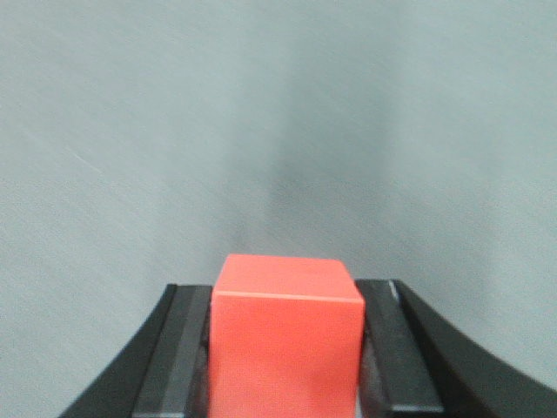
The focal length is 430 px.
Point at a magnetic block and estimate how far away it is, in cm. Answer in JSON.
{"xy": [287, 315], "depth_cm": 9.6}
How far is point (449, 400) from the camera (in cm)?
7.3
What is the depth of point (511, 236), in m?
0.23
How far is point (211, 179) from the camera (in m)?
0.23
